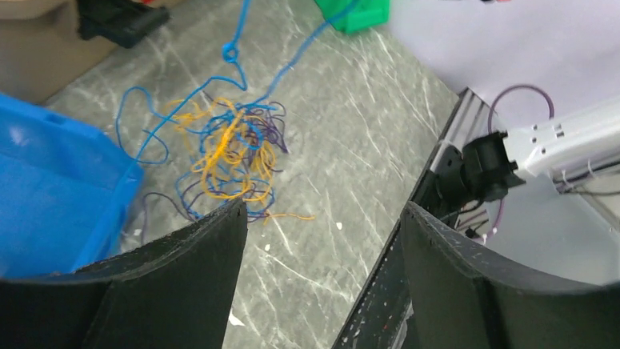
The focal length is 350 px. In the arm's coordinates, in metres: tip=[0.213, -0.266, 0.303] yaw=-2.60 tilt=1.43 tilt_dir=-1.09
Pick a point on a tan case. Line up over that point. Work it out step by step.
Tan case: pixel (46, 55)
Going straight down, the gripper lands at: (216, 301)
Gap right in the picture: about -0.208 m
Gap up in the picture: about 0.190 m
Picture right, in the arm's axes = (cos(yaw), sin(yaw)) = (cos(-2.60), sin(-2.60)) = (-0.857, -0.516)
Picture up, in the arm's axes = (-sin(yaw), cos(yaw)) = (0.516, -0.857)
Move = gap right * picture right + gap up * picture up = -0.208 * (-0.857, -0.516) + 0.190 * (0.516, -0.857) = (0.276, -0.056) m
Target = tip + move = (0.213, -0.266) + (0.276, -0.056) = (0.489, -0.322) m
Length of the move = sqrt(0.276^2 + (-0.056)^2) = 0.282 m
Lined up to begin with (within 0.02 m)? 0.282 >= 0.02, so no
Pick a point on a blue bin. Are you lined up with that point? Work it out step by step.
Blue bin: pixel (71, 176)
Going straight down, the gripper lands at: (216, 301)
Gap right in the picture: about -0.168 m
Gap up in the picture: about 0.106 m
Picture right, in the arm's axes = (cos(yaw), sin(yaw)) = (cos(-2.60), sin(-2.60)) = (-0.857, -0.516)
Picture up, in the arm's axes = (-sin(yaw), cos(yaw)) = (0.516, -0.857)
Move = gap right * picture right + gap up * picture up = -0.168 * (-0.857, -0.516) + 0.106 * (0.516, -0.857) = (0.199, -0.004) m
Target = tip + move = (0.213, -0.266) + (0.199, -0.004) = (0.412, -0.270) m
Length of the move = sqrt(0.199^2 + (-0.004)^2) = 0.199 m
Lined up (within 0.02 m)? 0.199 >= 0.02, so no
